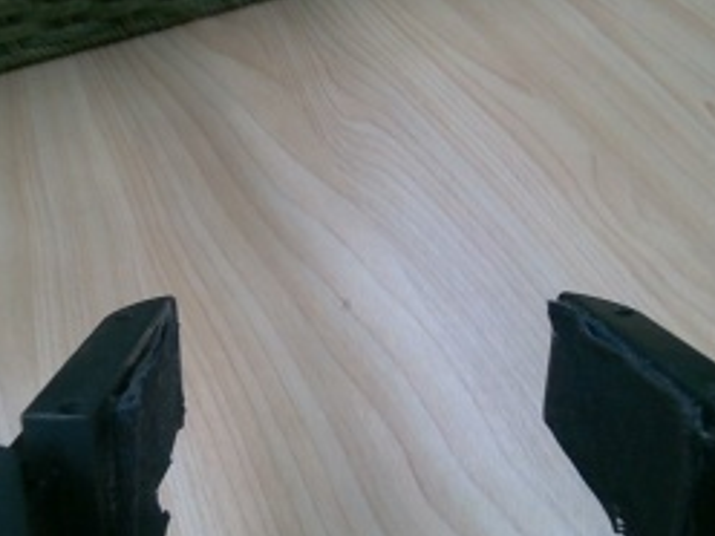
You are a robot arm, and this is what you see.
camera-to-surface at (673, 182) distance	253 mm
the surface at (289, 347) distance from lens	207 mm
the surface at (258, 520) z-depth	173 mm
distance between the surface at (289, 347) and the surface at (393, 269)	48 mm
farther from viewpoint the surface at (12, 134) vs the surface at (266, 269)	The surface at (12, 134)
